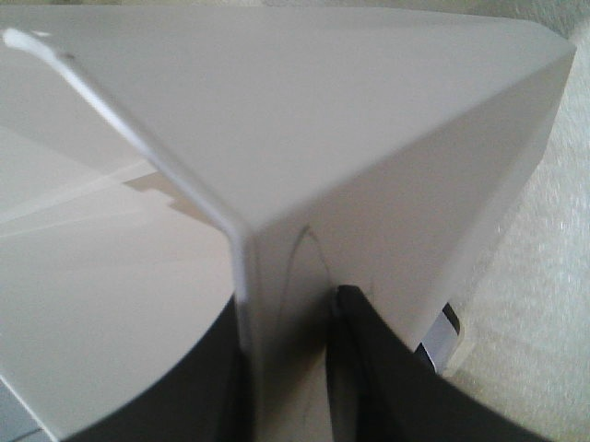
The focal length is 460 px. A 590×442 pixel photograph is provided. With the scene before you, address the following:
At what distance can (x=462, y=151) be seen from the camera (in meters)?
0.157

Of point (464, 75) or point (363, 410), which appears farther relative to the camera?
point (464, 75)

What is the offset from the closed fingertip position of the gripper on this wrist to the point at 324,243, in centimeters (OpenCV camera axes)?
(0.6, -2.2, -2.2)

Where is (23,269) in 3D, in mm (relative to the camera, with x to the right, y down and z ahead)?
(-201, 46, 338)

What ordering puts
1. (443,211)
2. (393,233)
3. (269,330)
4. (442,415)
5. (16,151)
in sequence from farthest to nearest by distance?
1. (16,151)
2. (443,211)
3. (393,233)
4. (269,330)
5. (442,415)

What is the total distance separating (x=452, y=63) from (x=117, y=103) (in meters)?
0.135

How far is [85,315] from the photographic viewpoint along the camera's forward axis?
0.984 feet

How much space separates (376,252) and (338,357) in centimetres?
4.8

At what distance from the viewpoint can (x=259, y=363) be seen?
0.261 ft

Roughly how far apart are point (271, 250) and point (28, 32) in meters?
0.069

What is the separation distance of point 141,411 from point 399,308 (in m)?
0.114

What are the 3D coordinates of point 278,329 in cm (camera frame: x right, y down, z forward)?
(-0.4, 2.6, 9.6)

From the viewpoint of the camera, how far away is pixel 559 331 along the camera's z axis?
65.7 cm

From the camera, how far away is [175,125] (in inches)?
3.57

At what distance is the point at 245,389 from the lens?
2.82 inches

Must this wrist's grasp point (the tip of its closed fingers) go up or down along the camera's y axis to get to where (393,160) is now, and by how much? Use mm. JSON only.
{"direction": "up", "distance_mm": 41}

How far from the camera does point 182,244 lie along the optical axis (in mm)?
408

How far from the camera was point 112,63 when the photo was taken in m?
0.099

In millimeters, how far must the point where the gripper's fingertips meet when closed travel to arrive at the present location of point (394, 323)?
58

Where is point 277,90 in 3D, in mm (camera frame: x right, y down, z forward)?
(-5, -30, 117)

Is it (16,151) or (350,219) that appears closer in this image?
(350,219)

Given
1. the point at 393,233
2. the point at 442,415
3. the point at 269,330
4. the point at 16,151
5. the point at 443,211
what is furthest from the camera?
the point at 16,151

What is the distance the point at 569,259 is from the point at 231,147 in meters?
0.656

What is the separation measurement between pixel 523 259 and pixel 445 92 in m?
0.560

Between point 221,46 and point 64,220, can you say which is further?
point 64,220

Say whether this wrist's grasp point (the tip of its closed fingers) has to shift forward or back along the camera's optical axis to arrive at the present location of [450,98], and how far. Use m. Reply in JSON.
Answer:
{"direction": "forward", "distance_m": 0.032}

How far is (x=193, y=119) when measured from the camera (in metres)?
0.095
